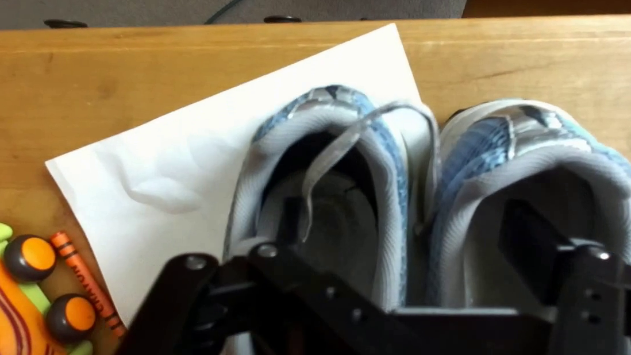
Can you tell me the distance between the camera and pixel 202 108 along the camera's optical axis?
0.244m

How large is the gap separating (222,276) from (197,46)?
169mm

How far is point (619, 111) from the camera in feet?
0.756

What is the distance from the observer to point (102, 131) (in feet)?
0.831

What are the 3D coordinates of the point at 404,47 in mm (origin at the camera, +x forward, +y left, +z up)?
(234, -50, 73)

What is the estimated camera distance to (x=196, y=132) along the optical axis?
24.6 cm

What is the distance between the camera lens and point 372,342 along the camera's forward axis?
77 millimetres

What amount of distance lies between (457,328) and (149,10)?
3.506 feet

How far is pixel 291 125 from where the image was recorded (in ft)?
0.470

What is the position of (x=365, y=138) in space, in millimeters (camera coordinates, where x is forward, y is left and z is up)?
(142, -17, 13)

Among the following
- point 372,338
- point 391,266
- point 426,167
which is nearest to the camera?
point 372,338

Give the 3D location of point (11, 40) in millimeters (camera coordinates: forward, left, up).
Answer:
(254, 181, 82)

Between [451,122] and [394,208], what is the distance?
0.084 metres

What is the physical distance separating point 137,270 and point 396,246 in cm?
17.6

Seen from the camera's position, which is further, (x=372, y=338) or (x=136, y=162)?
(x=136, y=162)

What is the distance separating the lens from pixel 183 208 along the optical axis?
0.834ft

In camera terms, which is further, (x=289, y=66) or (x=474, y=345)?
(x=289, y=66)

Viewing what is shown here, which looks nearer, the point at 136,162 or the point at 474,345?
the point at 474,345

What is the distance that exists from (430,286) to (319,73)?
130 millimetres

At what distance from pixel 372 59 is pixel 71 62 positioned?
0.176 m

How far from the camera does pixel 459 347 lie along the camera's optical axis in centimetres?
8.6

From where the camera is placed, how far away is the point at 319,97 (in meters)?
0.155

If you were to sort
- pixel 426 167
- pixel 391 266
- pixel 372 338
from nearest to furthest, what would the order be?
pixel 372 338 < pixel 391 266 < pixel 426 167
